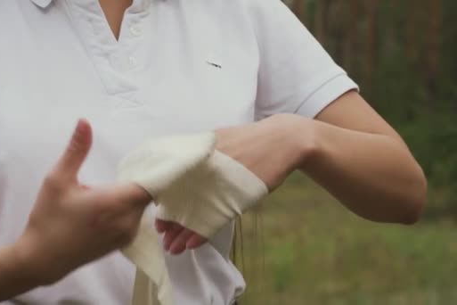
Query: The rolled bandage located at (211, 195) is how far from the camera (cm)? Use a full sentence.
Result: Measured from the camera, the rolled bandage located at (211, 195) is 189.0 centimeters away.
